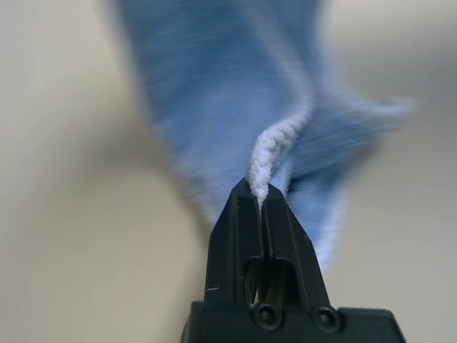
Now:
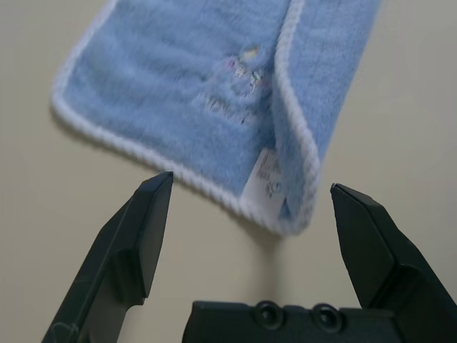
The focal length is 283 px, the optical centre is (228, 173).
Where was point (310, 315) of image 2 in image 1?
on the gripper
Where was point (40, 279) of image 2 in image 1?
out of view
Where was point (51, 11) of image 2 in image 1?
[34, 250]
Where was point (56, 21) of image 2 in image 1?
[34, 260]
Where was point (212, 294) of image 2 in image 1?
out of view
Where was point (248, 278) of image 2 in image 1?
out of view
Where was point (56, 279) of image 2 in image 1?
out of view
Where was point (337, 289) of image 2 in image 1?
out of view
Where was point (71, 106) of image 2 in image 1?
out of view
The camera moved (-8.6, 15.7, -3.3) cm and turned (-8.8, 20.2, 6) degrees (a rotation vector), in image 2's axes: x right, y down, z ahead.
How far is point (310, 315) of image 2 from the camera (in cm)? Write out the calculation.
Match in image 1: it moves with the camera, so can't triangulate
Estimated depth ~ 6.1 cm
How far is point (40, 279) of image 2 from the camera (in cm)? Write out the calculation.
Match in image 1: out of view, so can't triangulate
Estimated depth ~ 15.7 cm
